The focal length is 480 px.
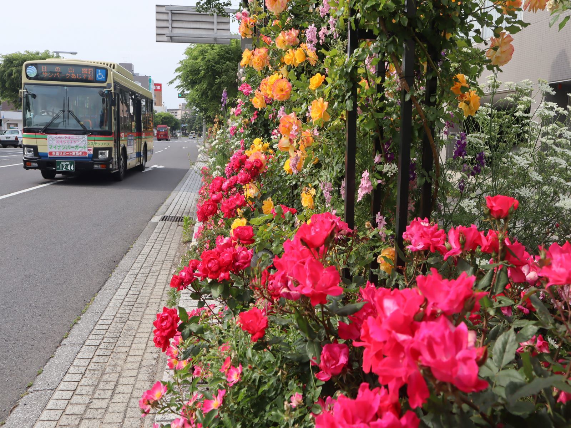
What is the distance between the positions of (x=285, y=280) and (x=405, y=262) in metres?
0.75

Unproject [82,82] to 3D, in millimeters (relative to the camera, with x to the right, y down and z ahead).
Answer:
(-5386, -3497, 12656)

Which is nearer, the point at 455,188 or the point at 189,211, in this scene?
the point at 455,188

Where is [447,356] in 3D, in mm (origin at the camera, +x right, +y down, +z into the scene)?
(269, 236, 791)

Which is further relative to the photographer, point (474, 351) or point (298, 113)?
point (298, 113)

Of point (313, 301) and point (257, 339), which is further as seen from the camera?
point (257, 339)

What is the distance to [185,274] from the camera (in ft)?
6.52

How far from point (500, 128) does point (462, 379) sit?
4.97 m

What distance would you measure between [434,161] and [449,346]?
1914 mm

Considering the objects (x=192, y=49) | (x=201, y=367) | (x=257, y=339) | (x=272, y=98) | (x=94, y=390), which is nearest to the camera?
(x=257, y=339)

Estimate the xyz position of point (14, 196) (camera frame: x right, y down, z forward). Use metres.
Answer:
(-6.10, -0.39, 10.70)

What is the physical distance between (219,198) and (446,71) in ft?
5.29

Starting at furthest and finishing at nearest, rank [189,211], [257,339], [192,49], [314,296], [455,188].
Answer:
[192,49]
[189,211]
[455,188]
[257,339]
[314,296]

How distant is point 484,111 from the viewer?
14.2ft

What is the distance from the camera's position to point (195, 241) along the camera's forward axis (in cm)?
579

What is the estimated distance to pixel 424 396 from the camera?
0.85 meters

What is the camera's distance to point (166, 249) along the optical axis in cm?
666

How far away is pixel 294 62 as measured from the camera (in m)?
3.46

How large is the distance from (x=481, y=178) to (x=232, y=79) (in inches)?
818

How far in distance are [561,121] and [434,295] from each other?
12.4 metres

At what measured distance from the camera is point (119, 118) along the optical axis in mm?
13539

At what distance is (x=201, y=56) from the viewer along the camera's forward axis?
24906mm

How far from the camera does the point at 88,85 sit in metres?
12.7
